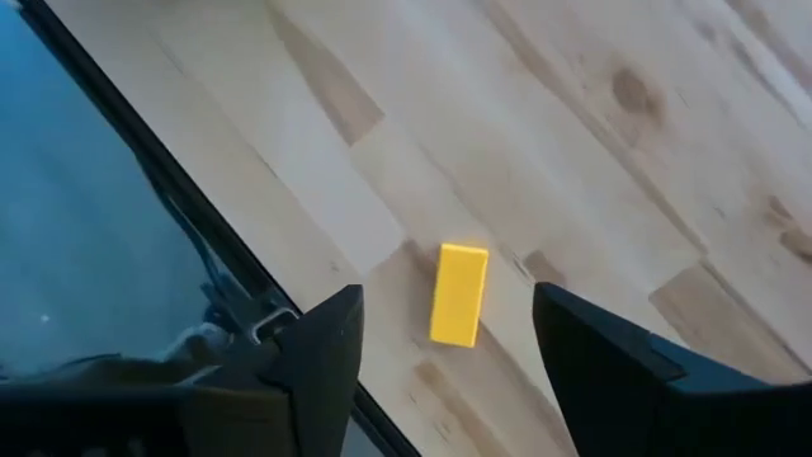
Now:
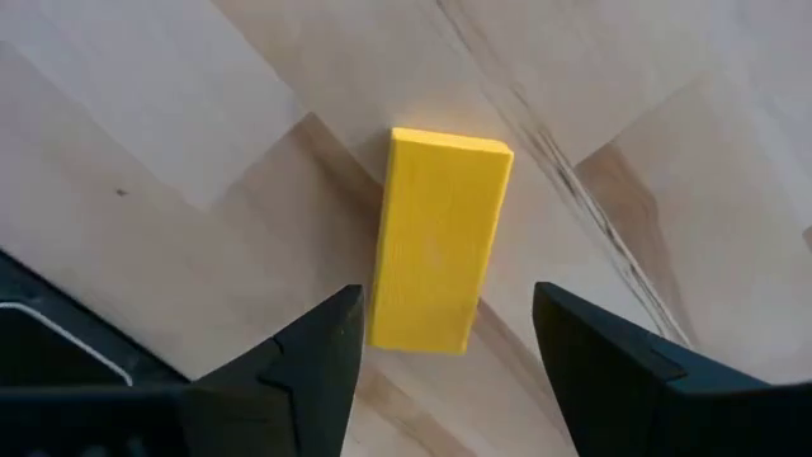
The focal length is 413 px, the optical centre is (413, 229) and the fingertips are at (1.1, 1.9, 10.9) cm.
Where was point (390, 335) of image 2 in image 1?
[438, 332]
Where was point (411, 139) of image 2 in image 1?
[448, 248]
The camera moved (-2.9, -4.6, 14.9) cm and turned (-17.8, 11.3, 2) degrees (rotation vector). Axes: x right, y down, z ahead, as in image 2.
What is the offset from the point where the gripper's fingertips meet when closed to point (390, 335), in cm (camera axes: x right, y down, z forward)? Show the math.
In image 1: (438, 332)
Lens distortion: small
Corrected for the turn = (438, 332) rotated by (17.8, -11.3, -2) degrees = (357, 202)
Parallax in y = 202 - 335 = -133 px
Pixels from centre = 202 - 229 = -27 px
Depth = (focal length · move down - pixels from centre · move ahead) / parallax = (413 · (-4.6) - (-27) · 14.9) / (-133) = (-1899.8 - (-402.3)) / (-133) = -1497.5 / (-133) = 11.3 cm
Right of the camera = (x - centre x) · depth / focal length = (390 - 413) · 11.3 / 413 = -0.6 cm
Down from the camera = (y - centre y) · depth / focal length = (335 - 229) · 11.3 / 413 = 2.9 cm
Offset = (right, down, depth) - fingertips = (-0.6, 2.9, 11.3) - (1.1, 1.9, 10.9) = (-1.7, 1.0, 0.4) cm
Between the fingers? maybe
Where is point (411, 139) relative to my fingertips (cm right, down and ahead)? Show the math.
In image 1: (448, 248)
Lens distortion: small
Corrected for the turn = (448, 248) rotated by (17.8, -11.3, -2) degrees = (364, 117)
Parallax in x = 364 - 411 = -47 px
Pixels from centre = 364 - 413 = -49 px
Depth = (focal length · move right - pixels from centre · move ahead) / parallax = (413 · (-2.9) - (-49) · 14.9) / (-47) = (-1197.7 - (-730.1)) / (-47) = -467.6 / (-47) = 9.9 cm
Right of the camera = (x - centre x) · depth / focal length = (411 - 413) · 9.9 / 413 = 0.0 cm
Down from the camera = (y - centre y) · depth / focal length = (139 - 229) · 9.9 / 413 = -2.2 cm
Offset = (right, down, depth) - fingertips = (0.0, -2.2, 9.9) - (1.1, 1.9, 10.9) = (-1.1, -4.1, -1.0) cm
Between the fingers? no
